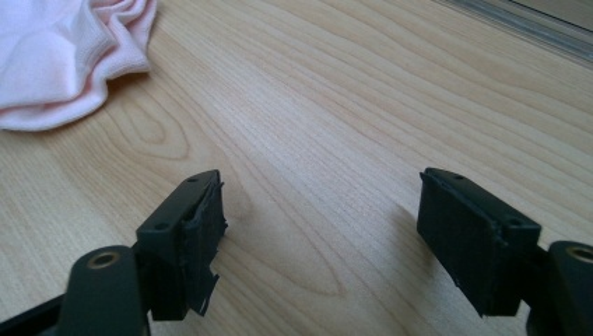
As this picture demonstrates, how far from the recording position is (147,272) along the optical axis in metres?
0.061

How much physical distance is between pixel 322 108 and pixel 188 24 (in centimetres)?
9.1

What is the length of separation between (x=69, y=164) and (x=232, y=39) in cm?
9.3

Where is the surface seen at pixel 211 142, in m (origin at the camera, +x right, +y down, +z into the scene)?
(-0.034, -0.011, 0.125)

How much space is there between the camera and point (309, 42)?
0.506 feet

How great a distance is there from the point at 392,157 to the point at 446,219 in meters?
0.047

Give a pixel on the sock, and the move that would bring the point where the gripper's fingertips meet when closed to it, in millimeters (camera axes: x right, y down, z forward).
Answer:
(63, 56), offset (-113, -57, 23)

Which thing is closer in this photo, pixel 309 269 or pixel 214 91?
pixel 309 269

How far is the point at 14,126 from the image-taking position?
11.8cm

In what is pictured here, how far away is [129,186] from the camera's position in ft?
0.375

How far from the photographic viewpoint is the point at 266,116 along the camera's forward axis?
0.430 feet

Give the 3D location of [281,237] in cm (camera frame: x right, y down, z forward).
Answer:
(-0.5, 2.4, 10.6)

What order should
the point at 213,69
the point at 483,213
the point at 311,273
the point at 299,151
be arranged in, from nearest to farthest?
the point at 483,213 → the point at 311,273 → the point at 299,151 → the point at 213,69

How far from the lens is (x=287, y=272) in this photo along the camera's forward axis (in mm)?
100

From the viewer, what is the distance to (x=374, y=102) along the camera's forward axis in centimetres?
13.5

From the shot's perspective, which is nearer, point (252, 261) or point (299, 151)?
point (252, 261)

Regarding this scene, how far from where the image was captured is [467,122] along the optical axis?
0.130m

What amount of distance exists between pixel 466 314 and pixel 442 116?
78mm
